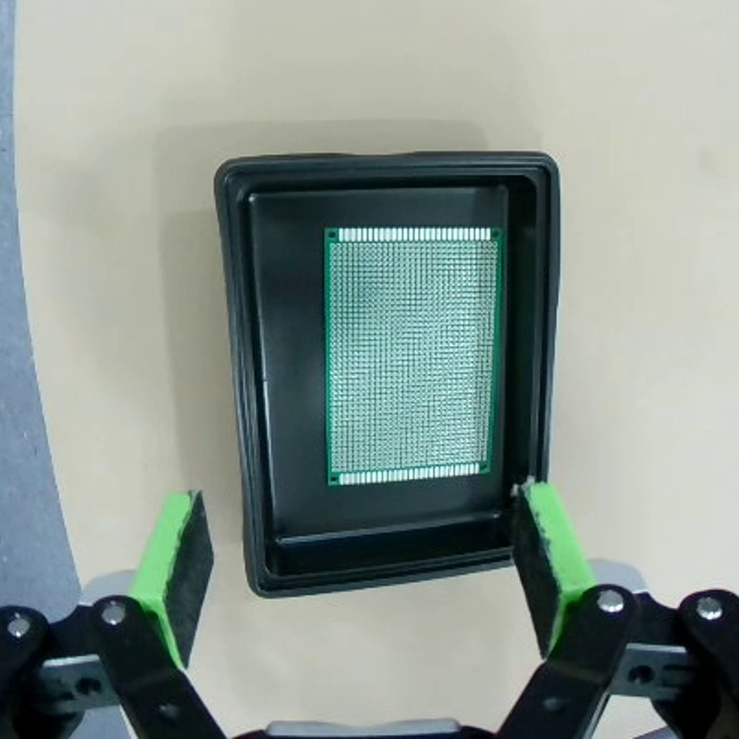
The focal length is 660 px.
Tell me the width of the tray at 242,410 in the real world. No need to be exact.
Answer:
13cm
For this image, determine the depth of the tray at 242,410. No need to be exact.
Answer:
26cm
